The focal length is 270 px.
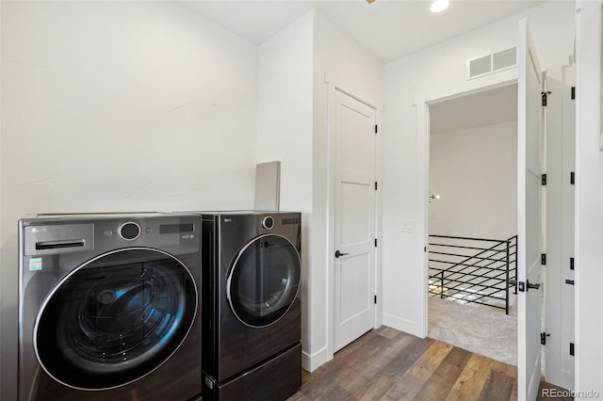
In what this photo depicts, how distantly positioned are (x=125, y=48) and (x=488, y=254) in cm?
628

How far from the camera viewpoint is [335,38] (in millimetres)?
2406

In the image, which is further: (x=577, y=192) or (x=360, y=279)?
(x=360, y=279)

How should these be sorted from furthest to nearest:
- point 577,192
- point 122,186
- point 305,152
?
point 305,152, point 122,186, point 577,192

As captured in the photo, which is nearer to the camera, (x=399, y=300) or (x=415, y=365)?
(x=415, y=365)

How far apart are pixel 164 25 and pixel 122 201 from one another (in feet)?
4.39

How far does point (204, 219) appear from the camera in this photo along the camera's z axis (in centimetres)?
162

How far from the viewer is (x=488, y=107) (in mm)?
4312

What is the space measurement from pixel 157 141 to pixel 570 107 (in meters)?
3.01

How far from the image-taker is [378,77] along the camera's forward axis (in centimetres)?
296

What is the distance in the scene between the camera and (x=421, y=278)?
2.70 meters

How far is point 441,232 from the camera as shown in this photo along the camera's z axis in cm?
609

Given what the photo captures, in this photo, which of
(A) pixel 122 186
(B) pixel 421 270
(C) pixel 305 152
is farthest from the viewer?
(B) pixel 421 270

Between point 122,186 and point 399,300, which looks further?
point 399,300

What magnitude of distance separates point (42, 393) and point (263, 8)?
261 centimetres

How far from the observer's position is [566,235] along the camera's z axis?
197cm

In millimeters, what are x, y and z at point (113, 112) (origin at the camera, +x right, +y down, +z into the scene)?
(-1236, -579, 1792)

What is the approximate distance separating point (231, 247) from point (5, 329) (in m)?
1.20

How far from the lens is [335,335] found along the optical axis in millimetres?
2428

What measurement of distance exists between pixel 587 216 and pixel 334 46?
2.11 metres

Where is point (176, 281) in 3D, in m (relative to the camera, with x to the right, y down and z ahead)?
(-0.63, 0.41, 1.38)

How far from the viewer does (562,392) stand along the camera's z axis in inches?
75.9

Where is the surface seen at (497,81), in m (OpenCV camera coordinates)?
(1.65, -1.00, 2.30)
